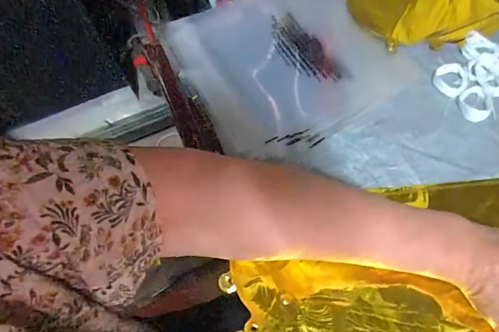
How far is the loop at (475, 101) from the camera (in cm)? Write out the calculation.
Edges: (468, 88), (483, 120)
True size ≈ 3.9 cm
Size in pixels = √((483 − 468)² + (120 − 88)²) = 35 px
Focal length ≈ 370 px
Depth = focal length × true size ÷ size in pixels = 370 × 3.9 ÷ 35 = 41.2 cm
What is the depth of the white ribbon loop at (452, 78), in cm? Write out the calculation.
Edges: (432, 80), (468, 80)
True size ≈ 4.2 cm
Size in pixels = 468 − 432 = 36 px
Depth = focal length × true size ÷ size in pixels = 370 × 4.2 ÷ 36 = 43.2 cm
